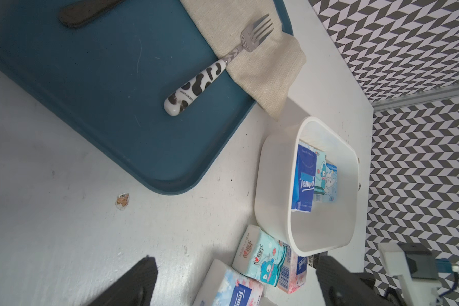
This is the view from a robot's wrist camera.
Input: If I add a logo on one half, which half makes it overlap the dark blue packet near <304, 180>, left or right?
(A) right
(B) left
Output: A
Input: Copying the photo's arrangement of the cow-patterned fork near <208, 76> and the dark blue packet near <304, 180> onto a shelf, which side would the cow-patterned fork near <208, 76> occupy, left or right?
(A) left
(B) right
Output: A
